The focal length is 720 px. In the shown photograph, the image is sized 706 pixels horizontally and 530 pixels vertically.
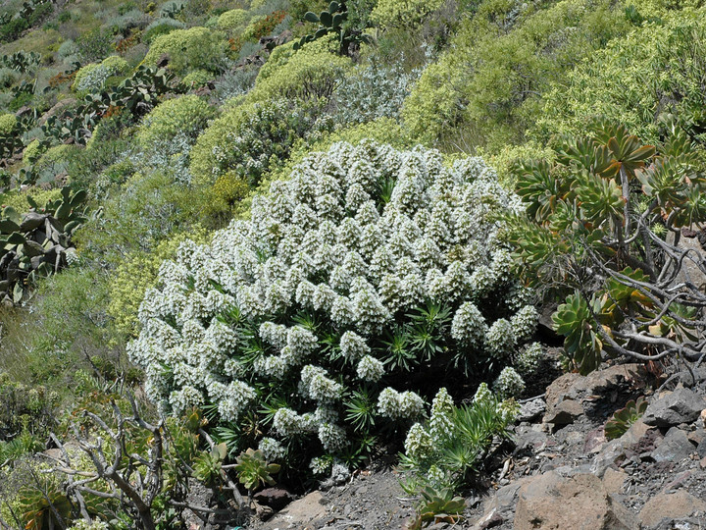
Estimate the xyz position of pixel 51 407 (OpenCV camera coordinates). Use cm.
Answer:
(-335, 158, 795)

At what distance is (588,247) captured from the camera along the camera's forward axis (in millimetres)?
4125

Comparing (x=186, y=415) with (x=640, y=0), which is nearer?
(x=186, y=415)

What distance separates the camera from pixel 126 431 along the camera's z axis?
571 cm

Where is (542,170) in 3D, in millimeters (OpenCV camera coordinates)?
(1275, -636, 4812)

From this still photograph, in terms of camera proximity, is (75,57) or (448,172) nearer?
(448,172)

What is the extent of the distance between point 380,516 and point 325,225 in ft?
7.29

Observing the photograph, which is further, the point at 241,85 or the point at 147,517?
the point at 241,85

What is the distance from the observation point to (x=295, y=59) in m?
13.9

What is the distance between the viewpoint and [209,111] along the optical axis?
1532 cm

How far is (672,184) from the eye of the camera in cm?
418

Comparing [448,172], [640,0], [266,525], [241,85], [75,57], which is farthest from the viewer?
[75,57]

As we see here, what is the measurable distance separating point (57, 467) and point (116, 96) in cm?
1847

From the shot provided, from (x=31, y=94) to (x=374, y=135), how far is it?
2714 cm

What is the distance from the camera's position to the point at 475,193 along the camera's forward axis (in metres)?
5.52

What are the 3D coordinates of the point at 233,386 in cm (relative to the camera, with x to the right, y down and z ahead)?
(-85, 87, 513)

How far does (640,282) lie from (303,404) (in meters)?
2.55

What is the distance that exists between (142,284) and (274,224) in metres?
3.27

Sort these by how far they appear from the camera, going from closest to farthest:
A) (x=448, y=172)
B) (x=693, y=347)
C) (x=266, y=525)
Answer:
(x=693, y=347)
(x=266, y=525)
(x=448, y=172)

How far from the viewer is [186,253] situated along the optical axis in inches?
263

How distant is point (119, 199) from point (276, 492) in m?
7.85

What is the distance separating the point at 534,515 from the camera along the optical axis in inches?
118

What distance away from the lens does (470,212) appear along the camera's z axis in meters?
5.53
